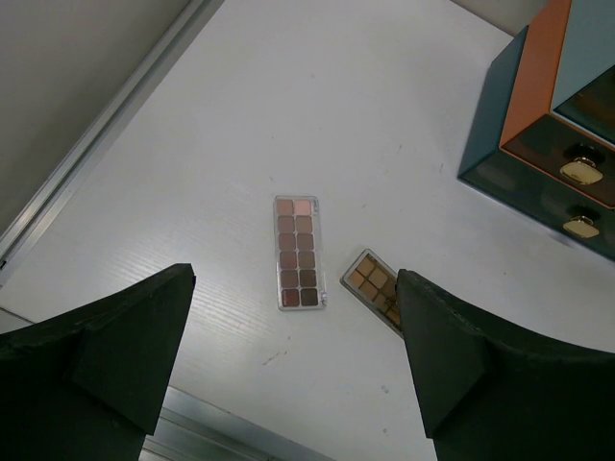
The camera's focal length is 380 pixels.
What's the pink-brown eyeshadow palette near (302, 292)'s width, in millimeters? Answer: Looks like 49 mm.
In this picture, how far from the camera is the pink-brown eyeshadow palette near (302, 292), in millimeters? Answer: About 412 mm from the camera.
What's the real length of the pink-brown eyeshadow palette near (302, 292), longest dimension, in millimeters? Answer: Around 129 mm, longest side.
